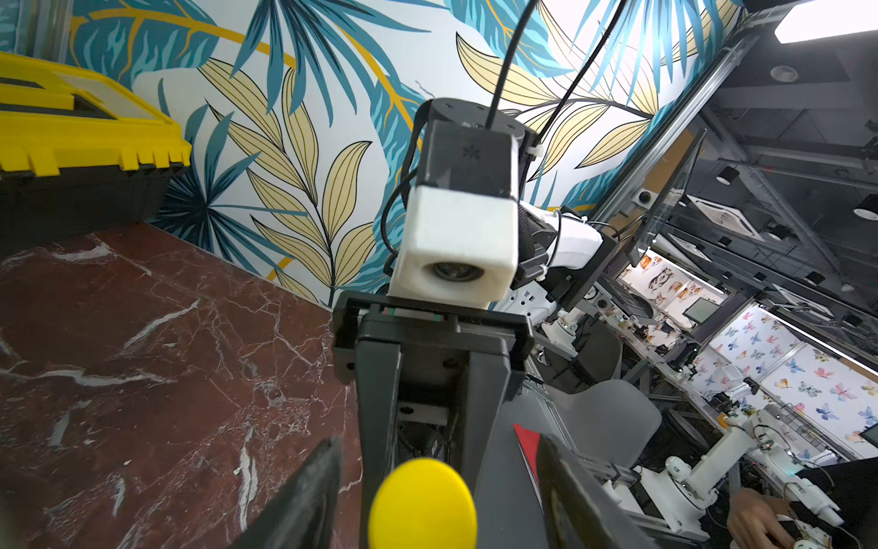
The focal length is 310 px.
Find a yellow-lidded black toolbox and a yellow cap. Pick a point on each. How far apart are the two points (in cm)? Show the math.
Yellow-lidded black toolbox: pixel (93, 151), depth ~ 39.6 cm
Yellow cap: pixel (422, 515), depth ~ 7.2 cm
Gap across the image ~ 48.5 cm
Depth gap = 39.6 - 7.2 = 32.4 cm
Straight-line distance = sqrt(gap across the image**2 + depth gap**2) = sqrt(48.5**2 + 32.4**2) = 58.3 cm
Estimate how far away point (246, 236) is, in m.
0.67
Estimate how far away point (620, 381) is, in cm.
123.5
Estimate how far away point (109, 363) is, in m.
0.37
